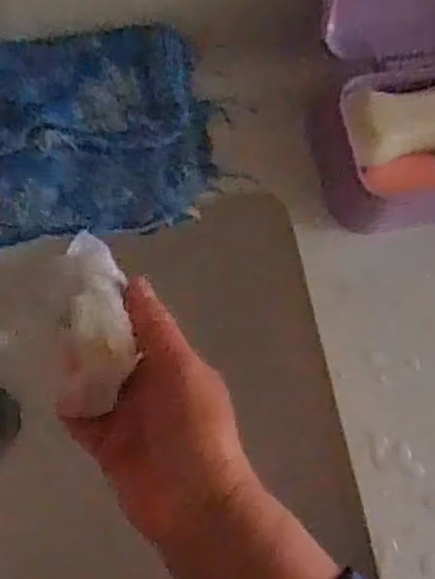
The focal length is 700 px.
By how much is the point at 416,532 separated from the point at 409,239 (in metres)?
0.177

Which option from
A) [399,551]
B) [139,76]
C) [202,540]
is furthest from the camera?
[139,76]

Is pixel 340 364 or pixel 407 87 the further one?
pixel 407 87

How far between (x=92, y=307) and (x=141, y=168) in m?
0.126

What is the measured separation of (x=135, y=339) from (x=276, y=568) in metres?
0.124

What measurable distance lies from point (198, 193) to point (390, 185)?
12.0 cm

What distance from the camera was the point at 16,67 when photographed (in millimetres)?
415

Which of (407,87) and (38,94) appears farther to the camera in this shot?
(407,87)

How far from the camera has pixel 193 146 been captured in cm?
44.0

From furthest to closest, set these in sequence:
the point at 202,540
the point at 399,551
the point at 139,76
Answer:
the point at 139,76
the point at 399,551
the point at 202,540

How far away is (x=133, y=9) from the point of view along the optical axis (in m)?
0.439

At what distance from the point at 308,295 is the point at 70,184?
15.6 centimetres

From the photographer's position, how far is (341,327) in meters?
0.431

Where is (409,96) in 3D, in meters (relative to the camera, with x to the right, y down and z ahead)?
(0.114, -0.113, 0.455)

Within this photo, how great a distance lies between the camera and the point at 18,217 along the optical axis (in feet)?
1.318

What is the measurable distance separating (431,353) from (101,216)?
214 millimetres

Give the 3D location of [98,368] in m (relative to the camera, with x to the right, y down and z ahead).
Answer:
(-0.057, 0.038, 0.332)

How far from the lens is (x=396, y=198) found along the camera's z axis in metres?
0.455

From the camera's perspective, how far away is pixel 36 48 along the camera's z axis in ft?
1.383

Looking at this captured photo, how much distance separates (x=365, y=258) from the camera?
1.449ft

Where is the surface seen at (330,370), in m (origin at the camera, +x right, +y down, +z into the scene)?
(0.067, 0.049, 0.421)

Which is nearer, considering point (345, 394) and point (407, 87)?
point (345, 394)

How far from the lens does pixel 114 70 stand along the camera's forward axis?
1.424ft
